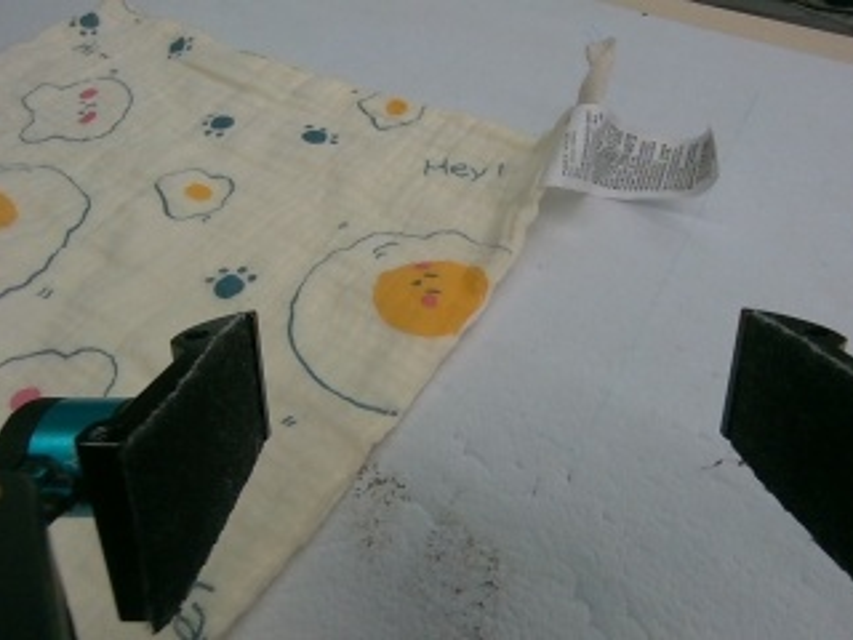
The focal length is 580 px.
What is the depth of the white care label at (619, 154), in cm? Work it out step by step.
Physical span ≈ 6.1 cm
Edge pixels: (557, 141), (716, 175)
Apparent span = √((716 − 557)² + (175 − 141)²) = 163 px
Distance = focal length × physical span / apparent span = 580 × 6.1 / 163 = 21.7 cm
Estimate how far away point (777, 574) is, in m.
0.135
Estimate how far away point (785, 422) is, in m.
0.085
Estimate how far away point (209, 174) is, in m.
0.233
